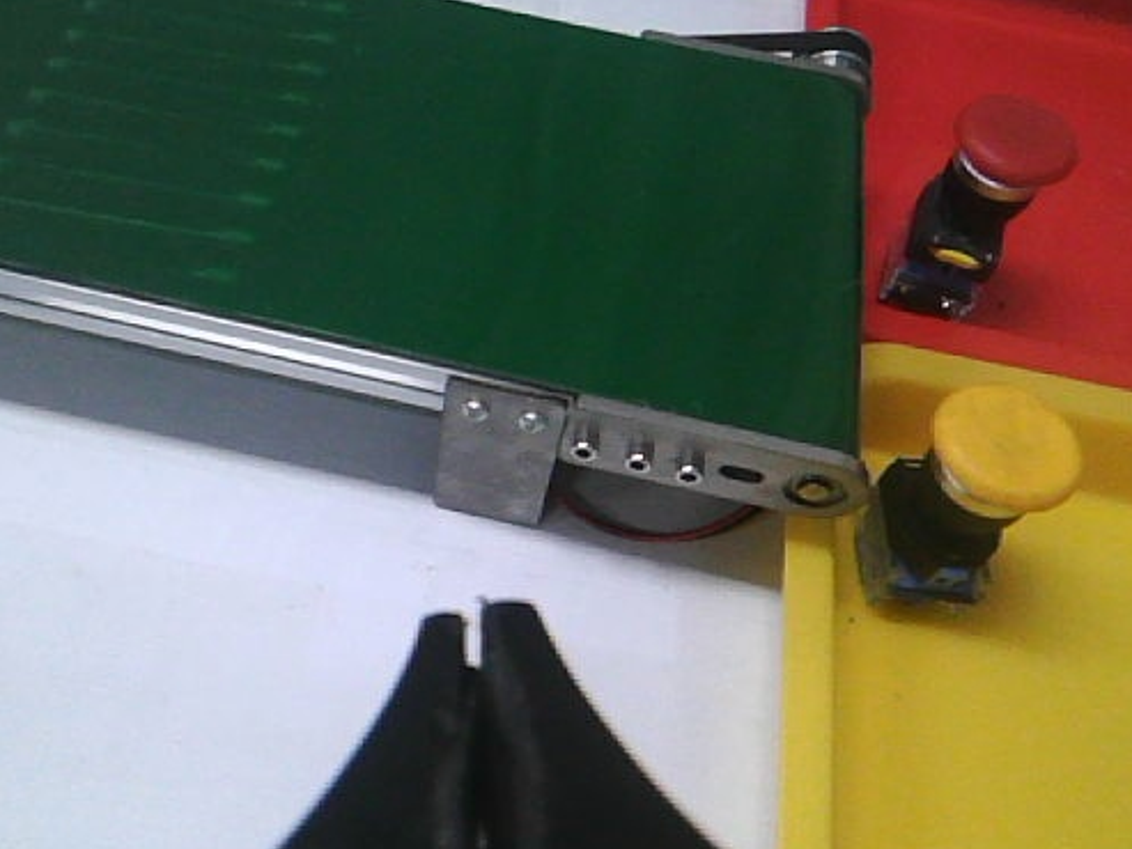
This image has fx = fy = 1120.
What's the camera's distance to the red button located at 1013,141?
36.1 cm.
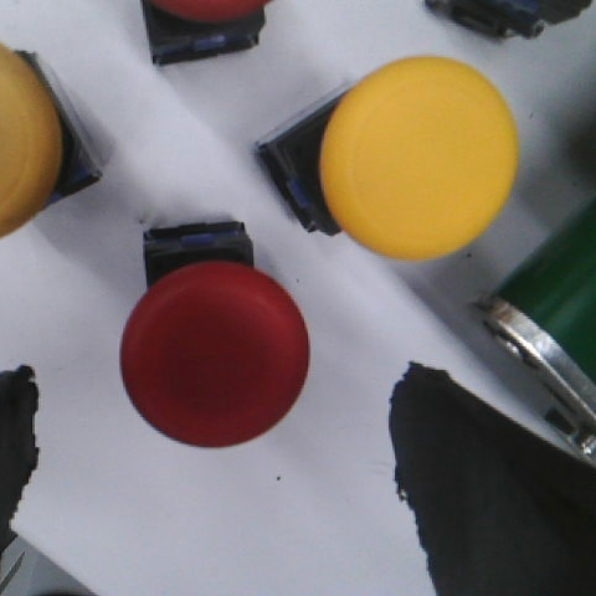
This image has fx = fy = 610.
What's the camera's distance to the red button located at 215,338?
12.1 cm.
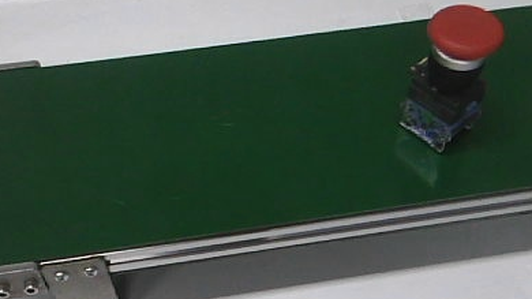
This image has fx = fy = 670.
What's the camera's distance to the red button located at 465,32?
35.5 cm.
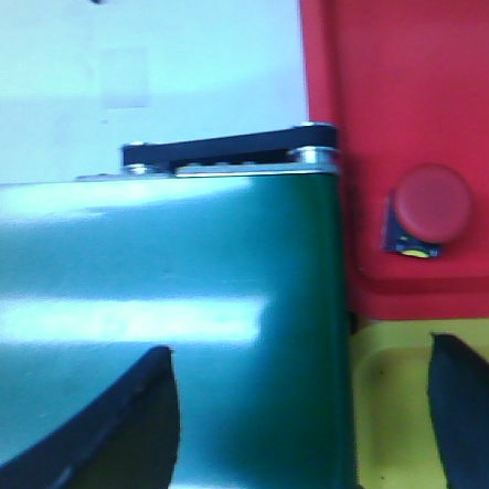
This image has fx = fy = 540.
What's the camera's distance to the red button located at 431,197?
26.3 cm.
